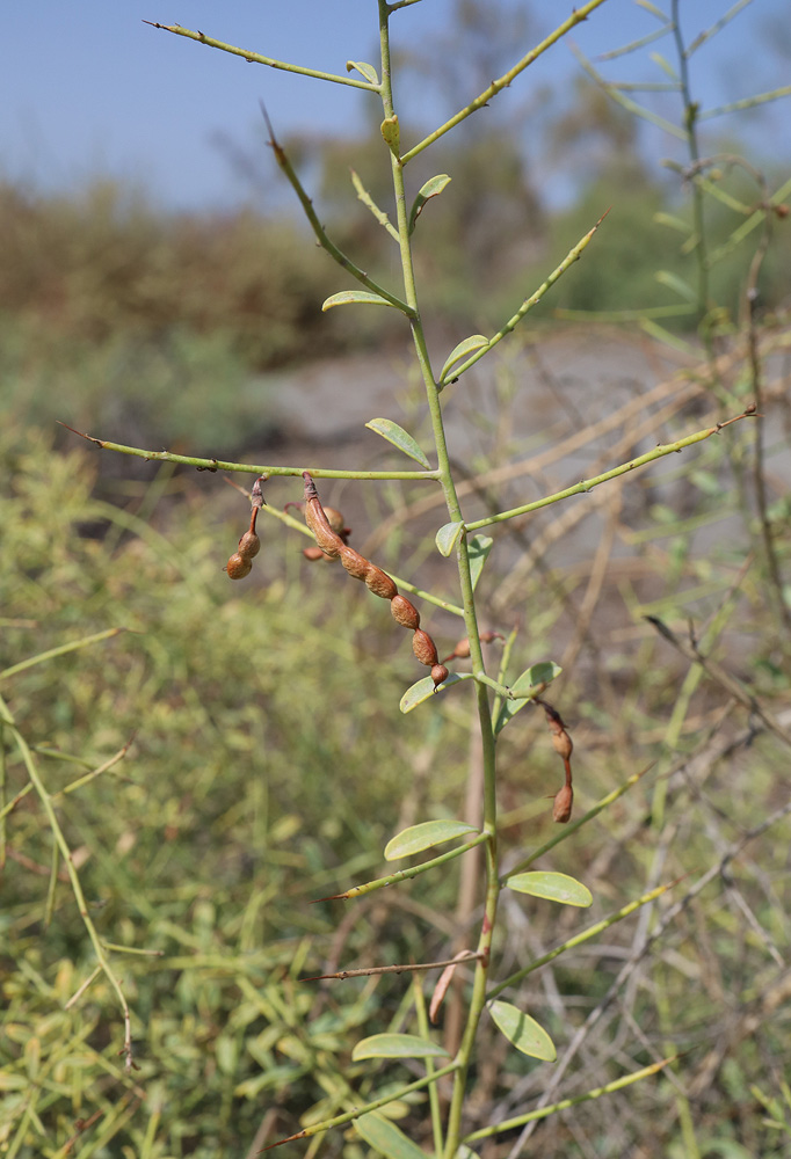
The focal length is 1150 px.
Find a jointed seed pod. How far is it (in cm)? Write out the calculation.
Pixel: (365, 573)
Edge pixels: (303, 471), (447, 677)
Span in the image = sqrt((447 - 303)^2 + (677 - 471)^2) = 251 px
Real span: about 2.4 cm
Depth = focal length * real span / span in the image = 1150 * 2.4 / 251 = 11.0 cm
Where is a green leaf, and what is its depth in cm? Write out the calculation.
Pixel: (397, 1047)
Edge pixels: (354, 1048), (444, 1048)
Span in the image = 444 - 354 = 90 px
Real span: about 1.1 cm
Depth = focal length * real span / span in the image = 1150 * 1.1 / 90 = 14.1 cm
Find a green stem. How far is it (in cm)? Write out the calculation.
Pixel: (241, 465)
Edge pixels: (60, 423), (436, 475)
Span in the image = sqrt((436 - 60)^2 + (475 - 423)^2) = 380 px
Real span: about 3.4 cm
Depth = focal length * real span / span in the image = 1150 * 3.4 / 380 = 10.3 cm
